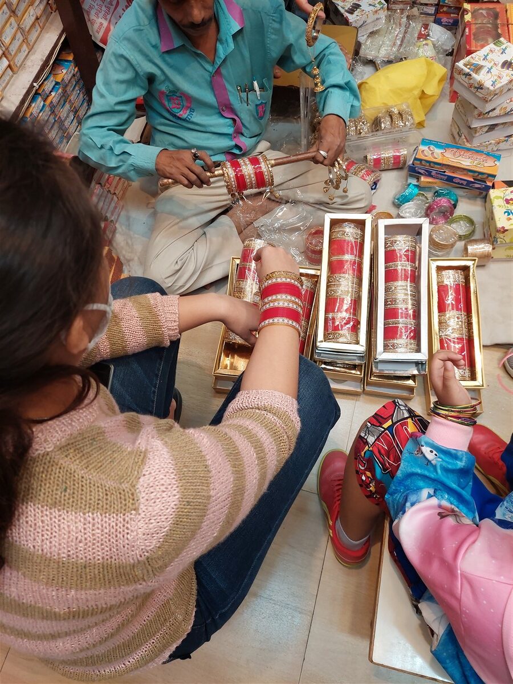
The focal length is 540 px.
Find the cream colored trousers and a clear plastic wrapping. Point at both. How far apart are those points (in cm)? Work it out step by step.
Cream colored trousers: at (214, 235), depth: about 136.8 cm
Clear plastic wrapping: at (343, 283), depth: about 111.9 cm
Gap across the image: about 32.7 cm
Depth gap = 136.8 - 111.9 = 24.9 cm
Distance = sqrt(gap across the image^2 + depth gap^2) = sqrt(32.7^2 + 24.9^2) = 41.1 cm
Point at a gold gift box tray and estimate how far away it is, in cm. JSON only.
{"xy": [400, 358], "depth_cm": 106.2}
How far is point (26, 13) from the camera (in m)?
1.226
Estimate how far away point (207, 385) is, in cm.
127.1
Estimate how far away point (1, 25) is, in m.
1.153
